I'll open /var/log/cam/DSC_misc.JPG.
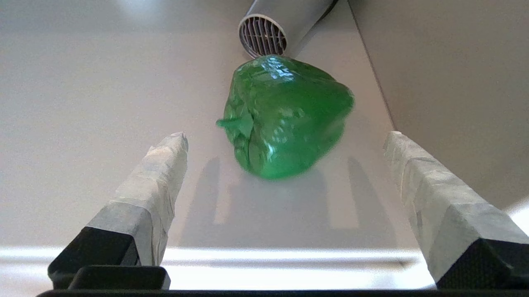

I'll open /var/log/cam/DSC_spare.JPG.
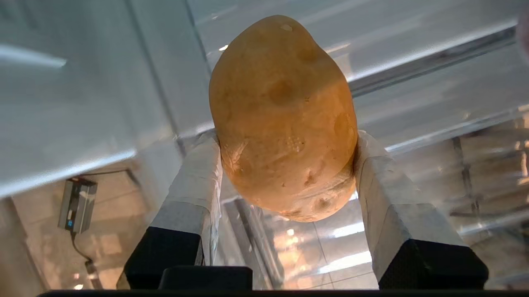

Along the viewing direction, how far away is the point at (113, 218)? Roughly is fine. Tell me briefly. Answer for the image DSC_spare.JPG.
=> 1137 mm.
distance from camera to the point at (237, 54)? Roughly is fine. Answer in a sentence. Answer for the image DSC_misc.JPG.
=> I'd say 275 mm.
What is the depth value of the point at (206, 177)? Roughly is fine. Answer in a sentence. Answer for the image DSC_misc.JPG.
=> The depth is 199 mm.
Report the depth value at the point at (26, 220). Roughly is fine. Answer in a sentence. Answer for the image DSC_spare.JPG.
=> It's about 1152 mm away.
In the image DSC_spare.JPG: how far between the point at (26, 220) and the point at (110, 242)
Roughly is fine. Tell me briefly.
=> Approximately 379 mm.
